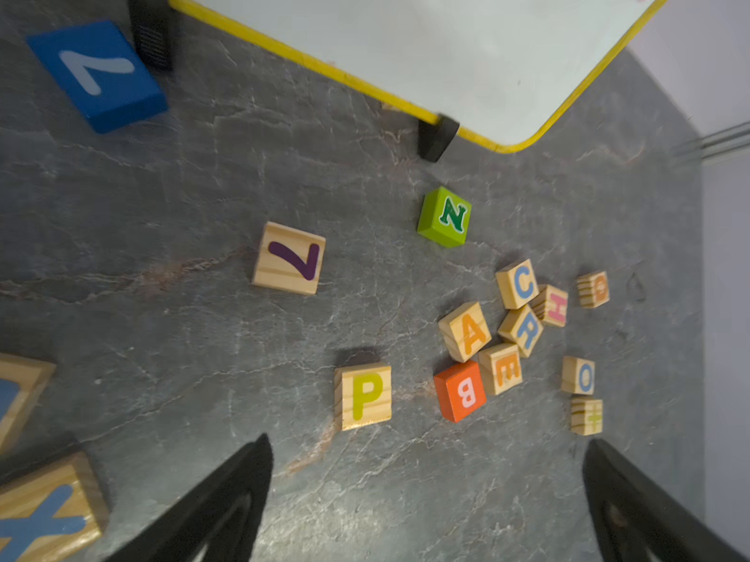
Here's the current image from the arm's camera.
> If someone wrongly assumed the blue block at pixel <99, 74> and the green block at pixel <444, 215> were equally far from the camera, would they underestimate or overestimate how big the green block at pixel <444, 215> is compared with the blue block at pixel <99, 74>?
Underestimate
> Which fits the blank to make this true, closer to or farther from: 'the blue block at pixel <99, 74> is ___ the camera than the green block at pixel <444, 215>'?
Closer to
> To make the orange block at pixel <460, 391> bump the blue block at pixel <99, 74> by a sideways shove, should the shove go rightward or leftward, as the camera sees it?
Leftward
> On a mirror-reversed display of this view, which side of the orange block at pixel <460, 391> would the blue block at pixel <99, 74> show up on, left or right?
Right
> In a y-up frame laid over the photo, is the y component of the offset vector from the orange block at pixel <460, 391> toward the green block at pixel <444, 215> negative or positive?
Positive
